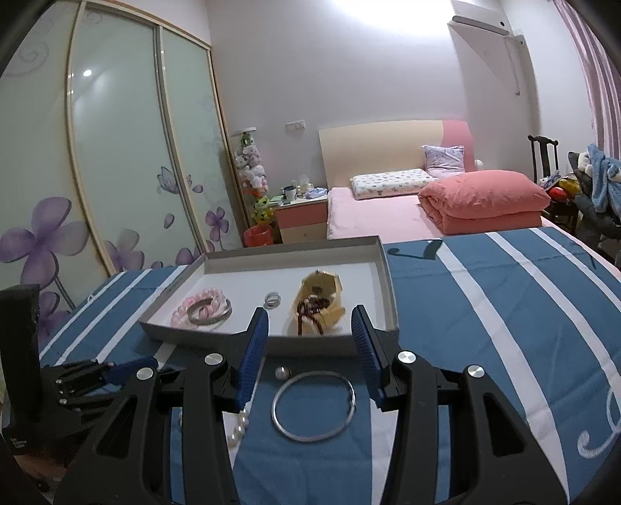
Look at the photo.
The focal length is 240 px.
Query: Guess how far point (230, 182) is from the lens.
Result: Roughly 2.14m.
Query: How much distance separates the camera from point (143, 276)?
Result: Roughly 0.49m.
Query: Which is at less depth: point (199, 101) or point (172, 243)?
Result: Point (172, 243).
